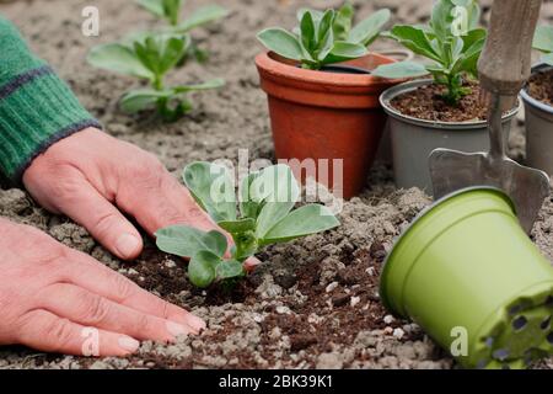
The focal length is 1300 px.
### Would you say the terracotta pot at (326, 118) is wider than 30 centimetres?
no

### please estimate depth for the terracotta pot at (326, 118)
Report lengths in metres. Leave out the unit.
1.113

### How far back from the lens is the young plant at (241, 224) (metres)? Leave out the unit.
0.944

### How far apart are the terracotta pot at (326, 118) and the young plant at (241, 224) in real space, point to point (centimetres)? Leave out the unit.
20.2

